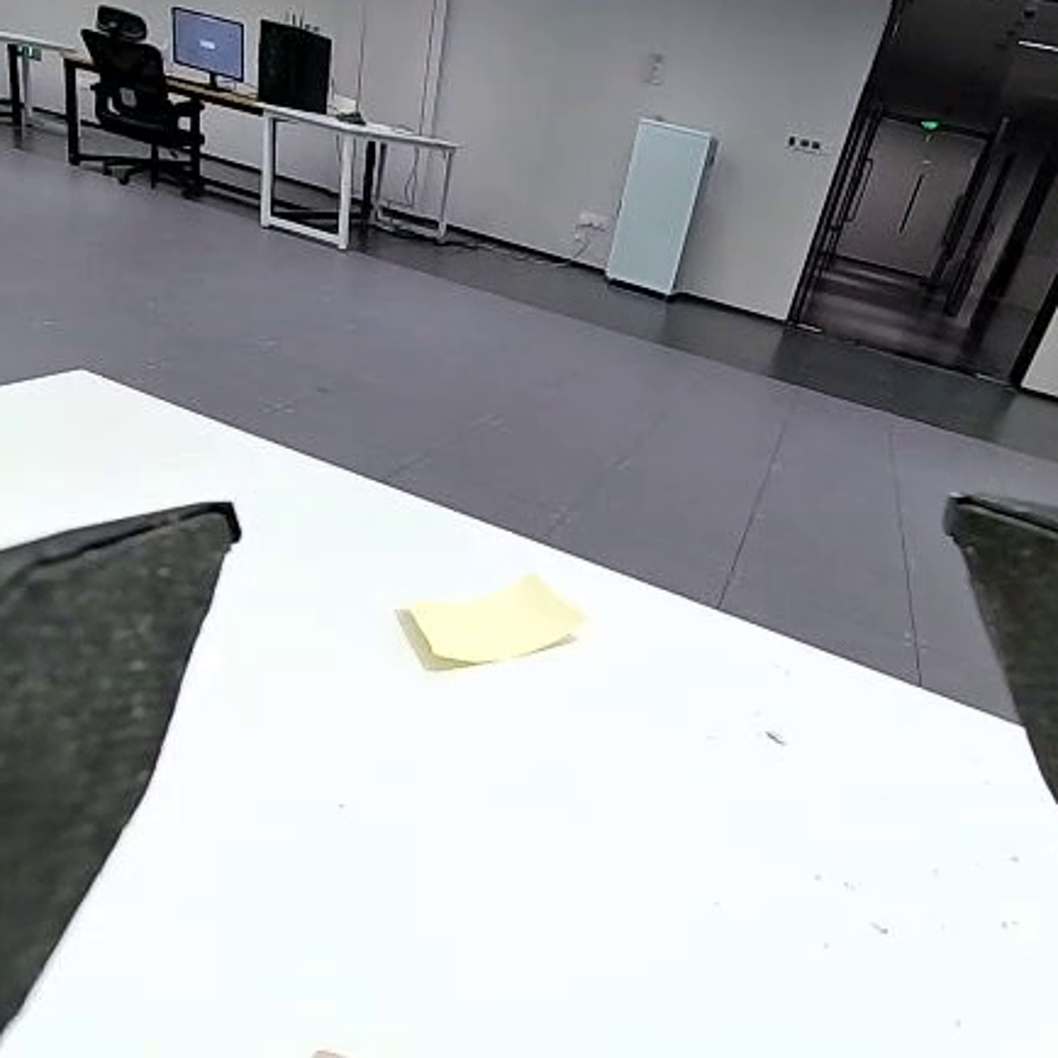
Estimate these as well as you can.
- What does the small yellow paper note measure lengthwise? No need to be exact.
- roughly 9 centimetres
